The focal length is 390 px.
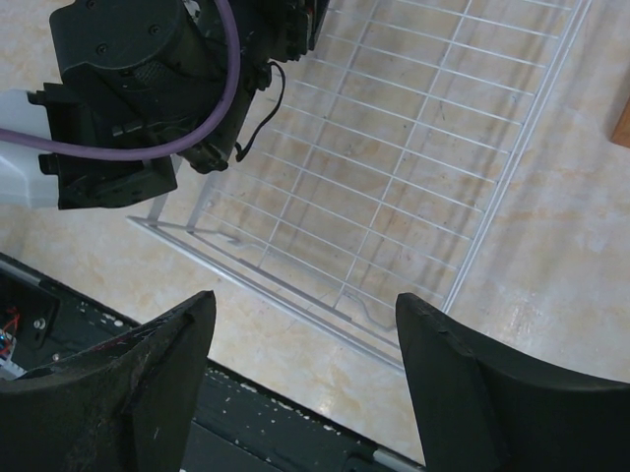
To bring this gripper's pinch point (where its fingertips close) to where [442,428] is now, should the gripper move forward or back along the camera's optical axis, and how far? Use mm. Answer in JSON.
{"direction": "back", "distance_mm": 54}

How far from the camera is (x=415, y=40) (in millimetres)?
397

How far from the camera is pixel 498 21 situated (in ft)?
1.228

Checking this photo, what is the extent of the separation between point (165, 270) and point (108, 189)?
0.736 ft

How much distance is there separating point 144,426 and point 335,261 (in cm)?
32.3

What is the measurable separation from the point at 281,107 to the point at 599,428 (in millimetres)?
431

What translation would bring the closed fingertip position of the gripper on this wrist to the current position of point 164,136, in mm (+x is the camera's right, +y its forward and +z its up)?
(-87, 84, 83)

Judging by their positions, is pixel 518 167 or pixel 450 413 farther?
pixel 518 167

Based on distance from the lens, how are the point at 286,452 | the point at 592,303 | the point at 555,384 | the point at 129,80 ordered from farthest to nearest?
the point at 286,452 > the point at 592,303 > the point at 129,80 > the point at 555,384

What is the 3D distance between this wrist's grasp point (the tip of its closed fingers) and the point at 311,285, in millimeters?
259

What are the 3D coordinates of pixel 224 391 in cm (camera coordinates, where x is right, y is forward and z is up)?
(-9.9, 42.2, -16.8)

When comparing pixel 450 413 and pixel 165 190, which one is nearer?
pixel 450 413

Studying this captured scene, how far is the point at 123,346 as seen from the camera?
0.286ft

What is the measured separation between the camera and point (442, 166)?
37.8 centimetres

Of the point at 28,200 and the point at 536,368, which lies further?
the point at 28,200

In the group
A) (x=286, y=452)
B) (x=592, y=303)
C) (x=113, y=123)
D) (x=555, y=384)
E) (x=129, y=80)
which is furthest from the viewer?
(x=286, y=452)

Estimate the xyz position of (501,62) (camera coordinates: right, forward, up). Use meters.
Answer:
(0.181, 0.370, 0.172)

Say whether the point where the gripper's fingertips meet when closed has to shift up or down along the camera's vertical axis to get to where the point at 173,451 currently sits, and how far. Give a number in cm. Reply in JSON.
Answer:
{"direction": "down", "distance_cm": 3.7}

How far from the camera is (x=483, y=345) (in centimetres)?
8.9

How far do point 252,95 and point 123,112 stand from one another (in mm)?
90

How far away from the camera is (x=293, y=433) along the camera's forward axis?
394mm

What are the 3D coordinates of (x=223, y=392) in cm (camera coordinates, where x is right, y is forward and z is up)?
(-10.0, 42.3, -16.9)

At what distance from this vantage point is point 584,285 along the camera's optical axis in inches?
13.11

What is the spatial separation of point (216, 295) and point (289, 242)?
0.350 feet

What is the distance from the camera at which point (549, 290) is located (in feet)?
1.117

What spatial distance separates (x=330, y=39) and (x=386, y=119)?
0.116 m

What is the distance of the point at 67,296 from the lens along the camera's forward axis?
502 mm
